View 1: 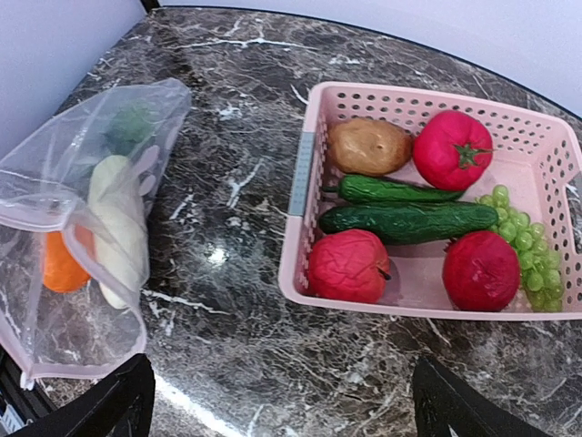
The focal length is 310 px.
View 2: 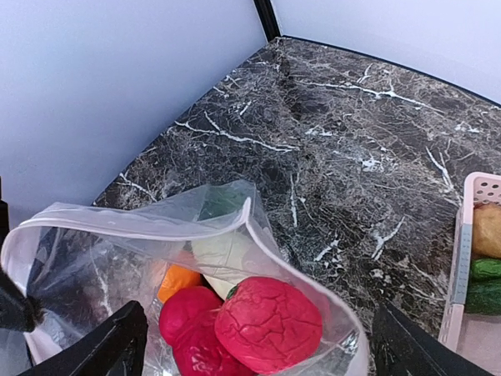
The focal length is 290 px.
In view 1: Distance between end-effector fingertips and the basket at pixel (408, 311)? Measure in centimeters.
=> Something like 13.5 centimeters.
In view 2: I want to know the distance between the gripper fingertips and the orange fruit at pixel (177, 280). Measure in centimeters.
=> roughly 23.2 centimeters
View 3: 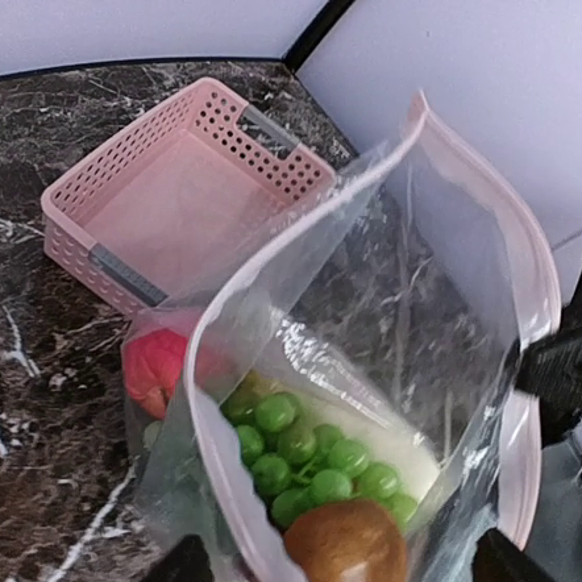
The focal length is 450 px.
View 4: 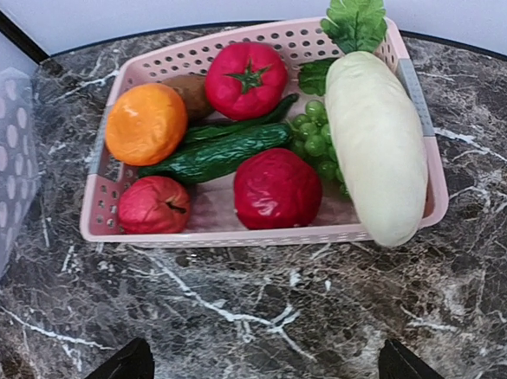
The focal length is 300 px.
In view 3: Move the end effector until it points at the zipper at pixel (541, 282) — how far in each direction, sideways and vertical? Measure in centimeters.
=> Needs 6.2 centimeters to the right and 4.4 centimeters up to point at the zipper at pixel (541, 282).
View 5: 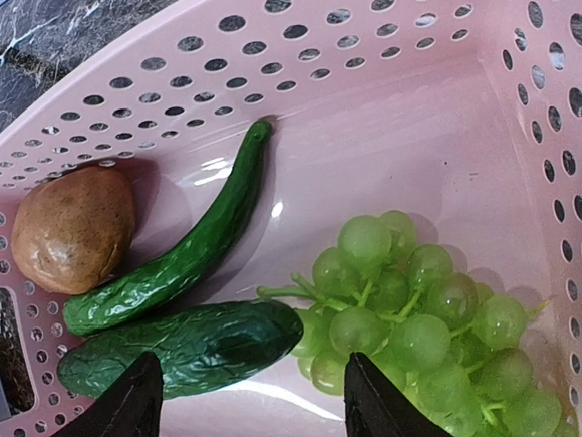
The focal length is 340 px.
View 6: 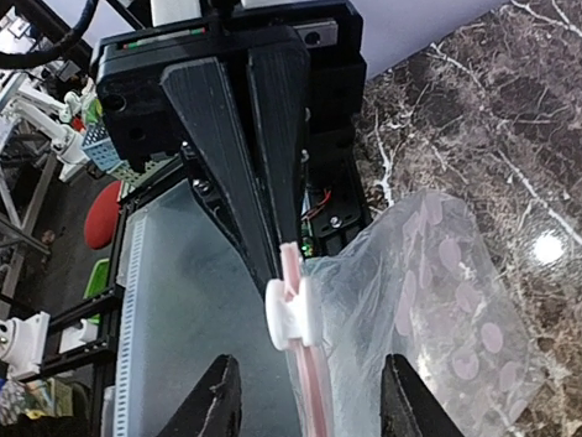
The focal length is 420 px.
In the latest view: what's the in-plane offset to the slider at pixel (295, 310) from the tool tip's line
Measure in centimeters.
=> Go 0.4 centimeters to the left and 1.2 centimeters up.
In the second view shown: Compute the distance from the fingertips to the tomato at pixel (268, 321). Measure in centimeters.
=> Approximately 8.0 centimeters.
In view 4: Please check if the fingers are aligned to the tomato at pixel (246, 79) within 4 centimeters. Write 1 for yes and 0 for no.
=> 0
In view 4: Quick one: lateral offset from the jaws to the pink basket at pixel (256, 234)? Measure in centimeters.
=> About 0.7 centimeters to the left.
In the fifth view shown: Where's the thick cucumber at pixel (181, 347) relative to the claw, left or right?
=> Left, judging by the image.
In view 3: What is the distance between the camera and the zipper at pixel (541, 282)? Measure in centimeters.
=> Roughly 13.0 centimeters from the viewpoint.
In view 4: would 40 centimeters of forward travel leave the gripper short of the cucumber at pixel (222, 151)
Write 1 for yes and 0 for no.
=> 0
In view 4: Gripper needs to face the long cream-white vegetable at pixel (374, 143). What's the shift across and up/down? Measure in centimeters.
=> Move 6.2 centimeters to the right and 5.2 centimeters up.
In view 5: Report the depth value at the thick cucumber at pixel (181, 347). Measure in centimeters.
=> Around 11.9 centimeters.
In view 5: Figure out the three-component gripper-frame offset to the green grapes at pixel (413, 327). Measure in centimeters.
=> The green grapes at pixel (413, 327) are 4.8 centimeters to the right, 1.2 centimeters up and 0.4 centimeters forward.
